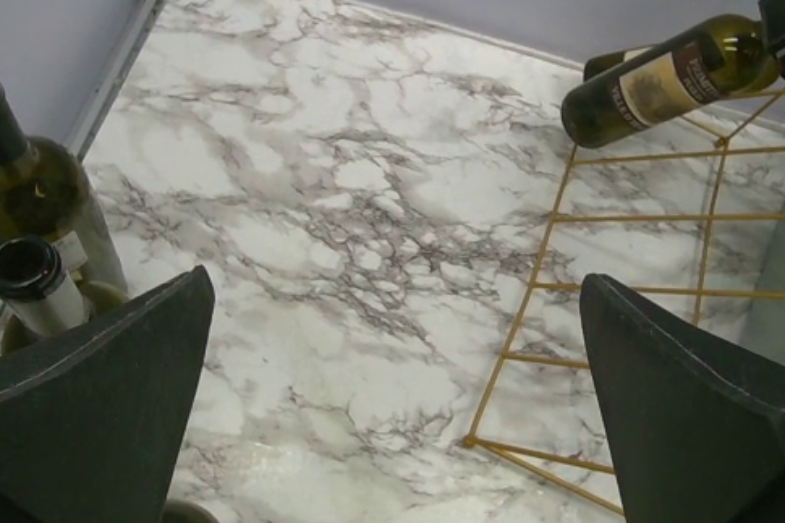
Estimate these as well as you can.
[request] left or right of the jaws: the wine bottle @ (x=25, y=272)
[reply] Left.
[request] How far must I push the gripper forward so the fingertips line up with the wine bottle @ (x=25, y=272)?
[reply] 72mm along the approach axis.
